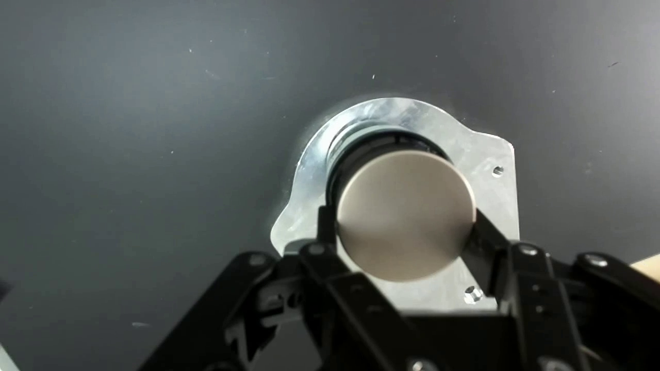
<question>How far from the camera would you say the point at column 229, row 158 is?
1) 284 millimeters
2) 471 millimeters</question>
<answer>1</answer>
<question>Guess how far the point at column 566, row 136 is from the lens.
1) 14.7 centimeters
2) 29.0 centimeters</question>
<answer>2</answer>
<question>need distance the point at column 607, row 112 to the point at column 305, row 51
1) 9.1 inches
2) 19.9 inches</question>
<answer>1</answer>
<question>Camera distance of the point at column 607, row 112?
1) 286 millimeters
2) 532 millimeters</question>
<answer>1</answer>
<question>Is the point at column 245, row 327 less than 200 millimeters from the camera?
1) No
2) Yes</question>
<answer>2</answer>
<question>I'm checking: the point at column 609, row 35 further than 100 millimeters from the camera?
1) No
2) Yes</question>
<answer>2</answer>
